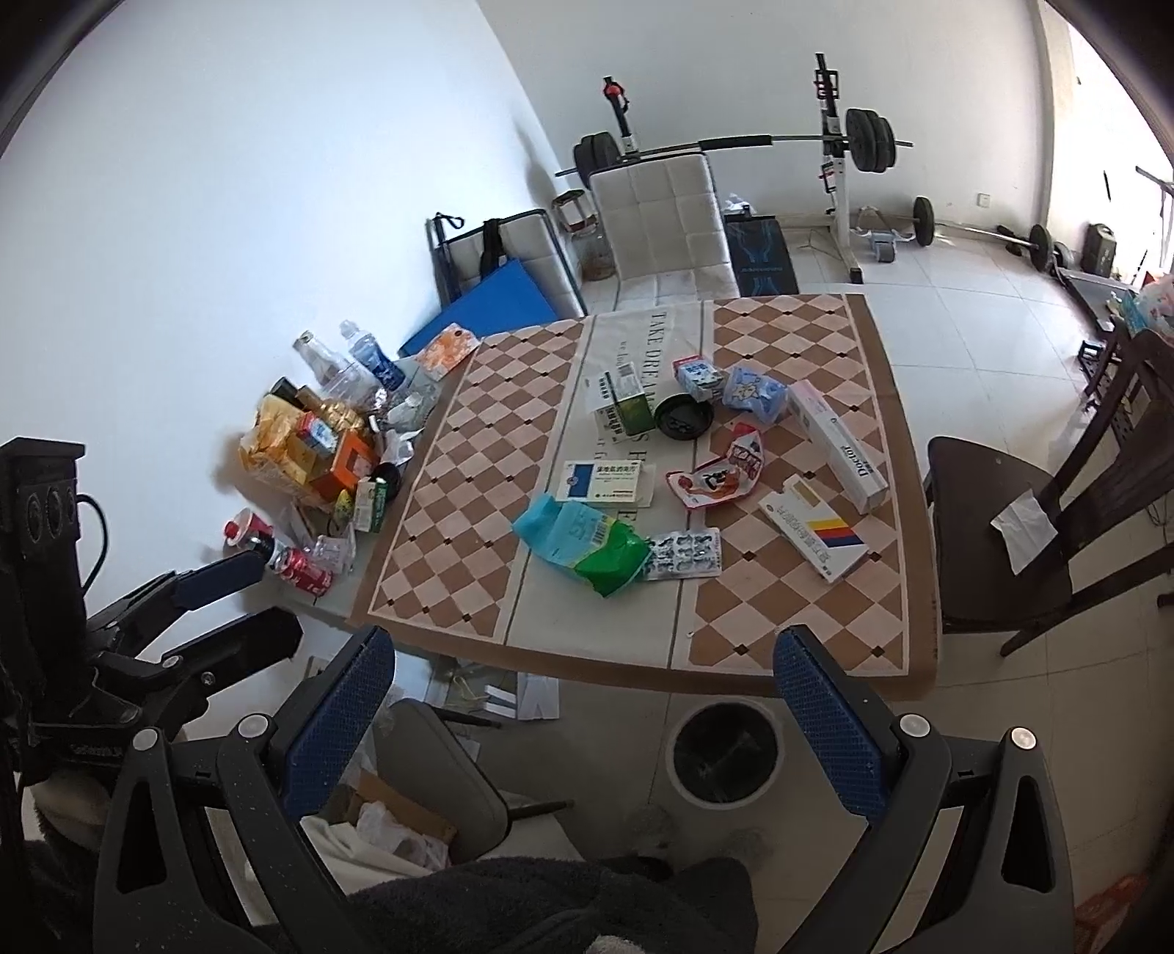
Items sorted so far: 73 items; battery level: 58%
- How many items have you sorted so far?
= 73 items
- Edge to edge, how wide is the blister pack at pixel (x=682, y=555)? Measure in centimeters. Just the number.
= 6.1
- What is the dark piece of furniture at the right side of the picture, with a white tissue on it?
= It is a dark wooden chair.
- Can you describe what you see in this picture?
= A table with a checkered cover holds medicine boxes, snack packets and other small items, with chairs around it and weightlifting gear against the back wall.
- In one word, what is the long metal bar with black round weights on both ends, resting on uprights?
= Barbell
